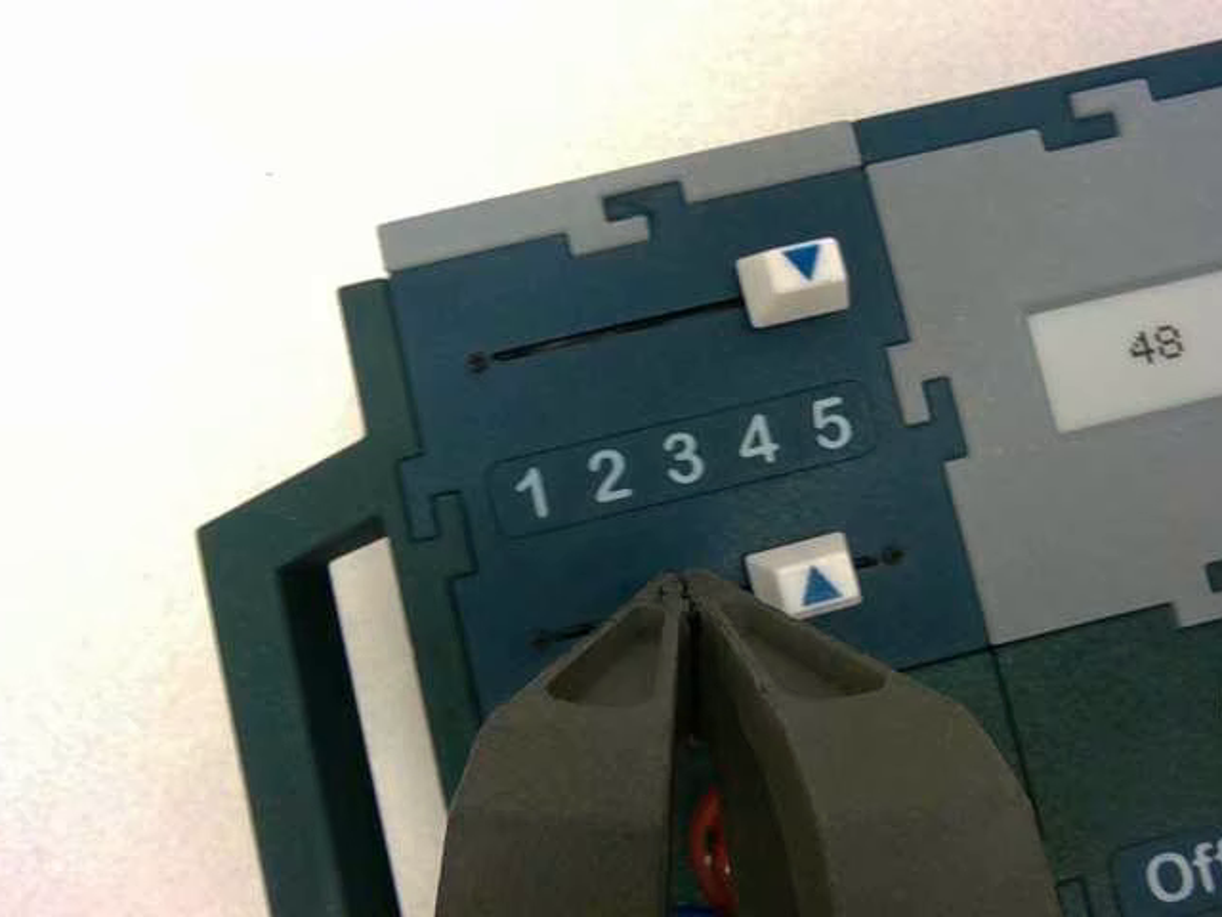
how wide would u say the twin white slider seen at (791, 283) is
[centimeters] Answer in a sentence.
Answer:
For the twin white slider seen at (791, 283), the width is 1.9 centimeters.
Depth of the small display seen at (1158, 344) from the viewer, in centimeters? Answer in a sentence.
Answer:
The depth of the small display seen at (1158, 344) is 16.6 centimeters.
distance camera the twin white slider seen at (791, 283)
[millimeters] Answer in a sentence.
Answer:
The z-distance from the camera to the twin white slider seen at (791, 283) is 151 millimeters.
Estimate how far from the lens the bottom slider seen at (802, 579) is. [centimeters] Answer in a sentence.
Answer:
In camera coordinates, the bottom slider seen at (802, 579) has a depth of 14.7 centimeters.
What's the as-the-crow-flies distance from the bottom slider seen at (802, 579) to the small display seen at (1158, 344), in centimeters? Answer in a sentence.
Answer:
Measured in 3D, the distance from the bottom slider seen at (802, 579) to the small display seen at (1158, 344) is 9.0 centimeters.
